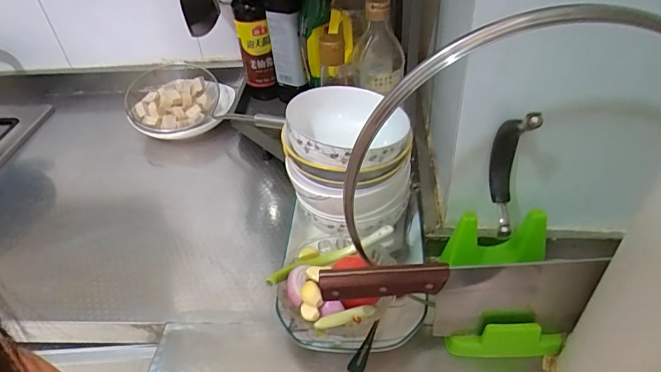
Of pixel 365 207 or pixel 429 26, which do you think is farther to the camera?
pixel 429 26

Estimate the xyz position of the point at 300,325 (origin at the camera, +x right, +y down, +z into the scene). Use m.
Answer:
(-0.033, 0.152, 0.479)

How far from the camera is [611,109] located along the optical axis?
429 mm

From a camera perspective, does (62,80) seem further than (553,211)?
Yes

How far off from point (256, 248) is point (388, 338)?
233 millimetres

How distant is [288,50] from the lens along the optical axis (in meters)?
0.788

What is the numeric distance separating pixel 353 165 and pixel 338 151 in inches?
3.01

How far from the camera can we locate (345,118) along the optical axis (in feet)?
1.823

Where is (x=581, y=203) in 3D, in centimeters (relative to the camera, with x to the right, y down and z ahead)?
(28.7, 2.0, 50.2)

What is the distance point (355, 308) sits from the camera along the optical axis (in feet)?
1.507

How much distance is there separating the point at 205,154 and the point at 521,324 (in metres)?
0.623

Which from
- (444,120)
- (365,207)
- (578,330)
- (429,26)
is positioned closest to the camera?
(578,330)

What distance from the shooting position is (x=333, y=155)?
1.499 feet

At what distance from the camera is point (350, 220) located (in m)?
0.426

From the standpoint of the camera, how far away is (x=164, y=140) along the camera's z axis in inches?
33.10

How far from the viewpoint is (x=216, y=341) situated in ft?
1.635

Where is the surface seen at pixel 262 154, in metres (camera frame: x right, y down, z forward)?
(-0.118, -0.055, 0.762)

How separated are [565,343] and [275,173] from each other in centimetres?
48.4

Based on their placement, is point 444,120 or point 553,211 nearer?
point 553,211

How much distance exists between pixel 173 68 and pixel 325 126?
0.539m

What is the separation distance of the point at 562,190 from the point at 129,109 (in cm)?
74.5

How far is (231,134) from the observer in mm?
818

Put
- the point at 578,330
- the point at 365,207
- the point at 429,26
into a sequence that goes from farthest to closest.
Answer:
the point at 429,26 → the point at 365,207 → the point at 578,330
